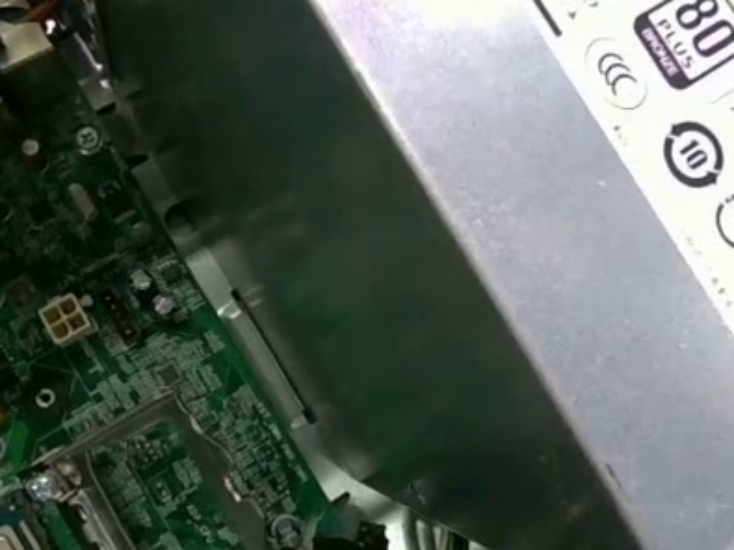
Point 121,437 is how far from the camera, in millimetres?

Maybe 191 mm.

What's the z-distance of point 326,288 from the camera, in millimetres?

Around 120 mm.

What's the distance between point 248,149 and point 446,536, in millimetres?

Somewhere around 129 mm.

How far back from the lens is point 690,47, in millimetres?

Close to 78 mm.

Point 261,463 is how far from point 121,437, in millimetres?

38 mm

